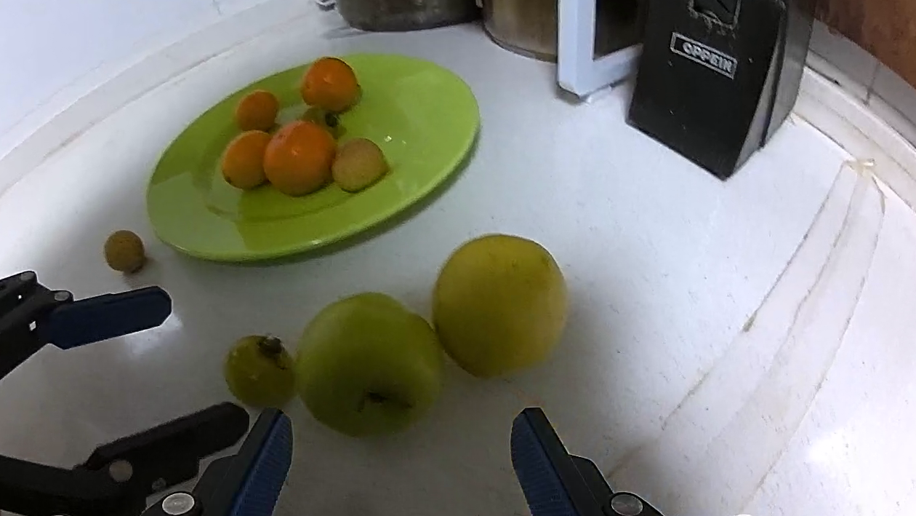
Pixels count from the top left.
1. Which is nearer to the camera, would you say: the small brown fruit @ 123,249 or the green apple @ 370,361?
The green apple.
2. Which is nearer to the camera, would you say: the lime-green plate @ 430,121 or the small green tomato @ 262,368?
The small green tomato.
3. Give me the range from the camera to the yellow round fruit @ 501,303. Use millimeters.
Approximately 139 mm.
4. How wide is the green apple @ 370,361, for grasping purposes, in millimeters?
Approximately 48 mm.
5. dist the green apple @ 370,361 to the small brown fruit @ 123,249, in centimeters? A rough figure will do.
Approximately 19 cm.
